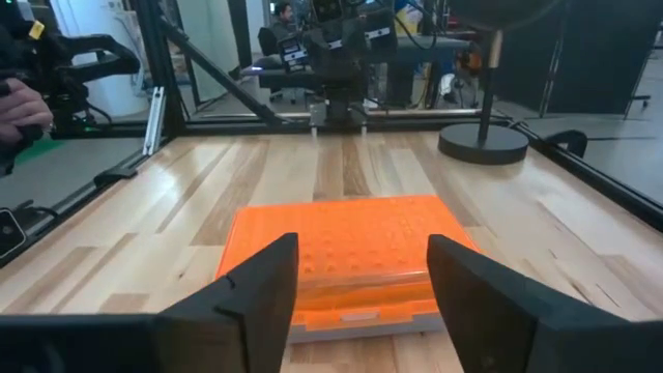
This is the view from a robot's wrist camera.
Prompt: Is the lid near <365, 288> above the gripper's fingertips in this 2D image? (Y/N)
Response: N.

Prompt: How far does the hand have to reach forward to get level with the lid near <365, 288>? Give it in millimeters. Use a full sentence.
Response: Counting only the direction the gripper points, the lid near <365, 288> is ahead of the jaw tips by 110 mm.

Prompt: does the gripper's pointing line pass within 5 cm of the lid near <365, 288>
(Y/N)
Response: N.

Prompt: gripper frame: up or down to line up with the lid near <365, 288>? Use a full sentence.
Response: In the gripper's own frame, pointing straight at the lid near <365, 288> requires the gripper to move down.

